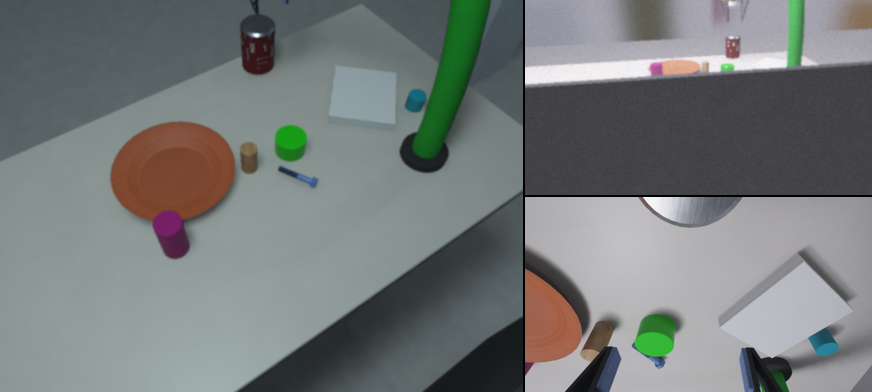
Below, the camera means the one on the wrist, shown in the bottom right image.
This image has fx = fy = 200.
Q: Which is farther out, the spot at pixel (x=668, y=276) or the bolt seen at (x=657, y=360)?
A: bolt seen at (x=657, y=360)
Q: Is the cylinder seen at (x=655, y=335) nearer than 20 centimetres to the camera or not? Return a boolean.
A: False
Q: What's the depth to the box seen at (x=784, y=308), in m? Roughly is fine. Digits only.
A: 0.30
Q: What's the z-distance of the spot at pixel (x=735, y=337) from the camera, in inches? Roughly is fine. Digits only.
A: 15
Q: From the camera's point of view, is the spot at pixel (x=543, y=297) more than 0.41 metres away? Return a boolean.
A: False
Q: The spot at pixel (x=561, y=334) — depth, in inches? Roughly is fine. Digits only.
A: 13
